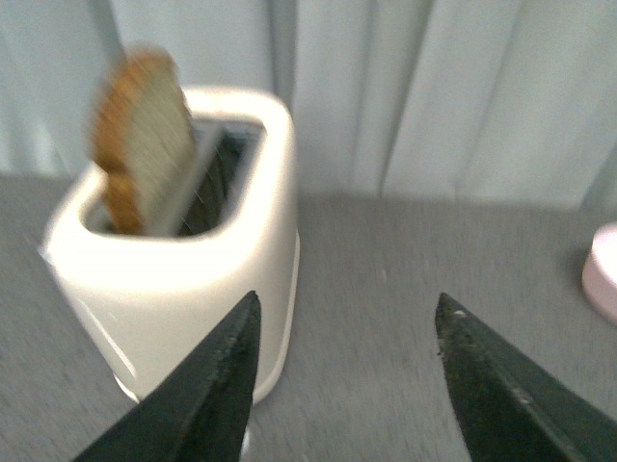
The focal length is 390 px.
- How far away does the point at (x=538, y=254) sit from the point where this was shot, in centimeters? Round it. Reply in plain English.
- Relative to the camera, the point at (x=538, y=254) sits at a depth of 45 cm.
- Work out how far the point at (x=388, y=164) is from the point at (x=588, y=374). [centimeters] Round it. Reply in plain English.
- distance from the point at (x=388, y=164) to the point at (x=588, y=374) is roughly 30 cm
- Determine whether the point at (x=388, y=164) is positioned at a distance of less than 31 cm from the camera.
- No
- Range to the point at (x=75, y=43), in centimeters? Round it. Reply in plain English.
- The point at (x=75, y=43) has a depth from the camera of 41 cm.
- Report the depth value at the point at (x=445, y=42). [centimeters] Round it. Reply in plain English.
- The estimated depth of the point at (x=445, y=42) from the camera is 37 cm.
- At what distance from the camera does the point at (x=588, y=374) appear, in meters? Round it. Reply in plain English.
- The distance from the camera to the point at (x=588, y=374) is 0.33 m.
